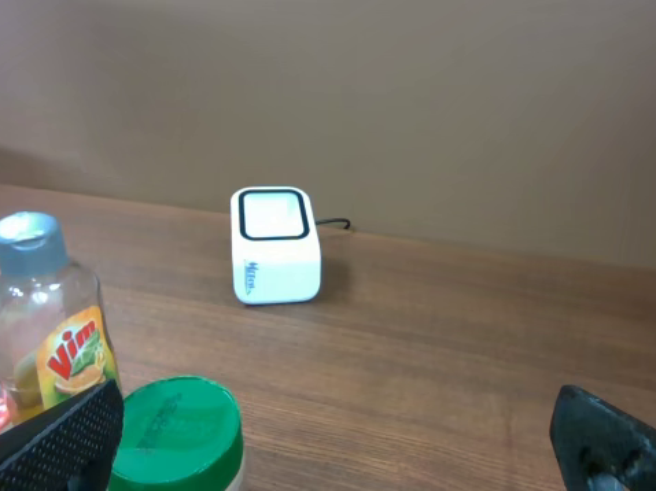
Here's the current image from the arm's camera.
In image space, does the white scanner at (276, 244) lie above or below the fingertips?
above
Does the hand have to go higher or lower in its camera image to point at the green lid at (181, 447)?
down
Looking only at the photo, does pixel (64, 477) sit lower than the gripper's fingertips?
yes
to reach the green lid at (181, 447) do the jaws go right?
no
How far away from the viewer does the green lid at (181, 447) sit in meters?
0.203
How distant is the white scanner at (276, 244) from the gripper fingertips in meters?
0.360
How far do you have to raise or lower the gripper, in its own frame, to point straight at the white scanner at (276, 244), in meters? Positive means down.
0.117
